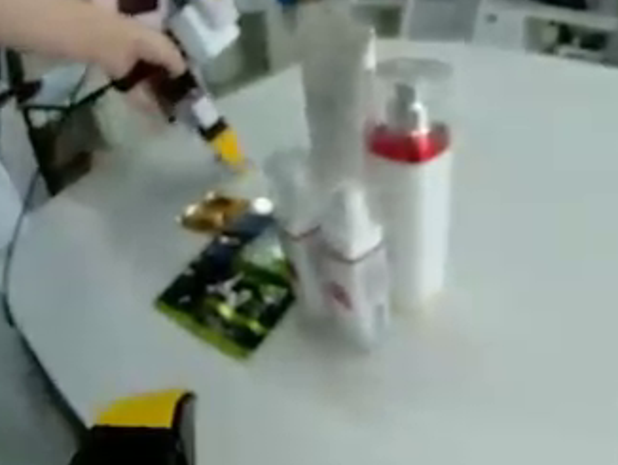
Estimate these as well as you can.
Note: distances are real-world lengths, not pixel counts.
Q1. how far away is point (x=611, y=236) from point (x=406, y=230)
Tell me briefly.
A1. Best guess: 8.8 inches.

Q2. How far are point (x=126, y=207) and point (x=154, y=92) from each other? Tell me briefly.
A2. Around 5.8 inches.

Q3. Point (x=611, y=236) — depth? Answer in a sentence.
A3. It's 11.4 inches away.

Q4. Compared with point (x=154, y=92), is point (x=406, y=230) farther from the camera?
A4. No.

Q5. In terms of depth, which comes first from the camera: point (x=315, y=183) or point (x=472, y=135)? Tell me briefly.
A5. Point (x=315, y=183), by the look of it.

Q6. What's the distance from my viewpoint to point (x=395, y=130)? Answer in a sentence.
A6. I'd say 8.1 inches.

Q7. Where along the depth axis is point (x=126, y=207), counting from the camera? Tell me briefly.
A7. Looks like 18.6 inches.

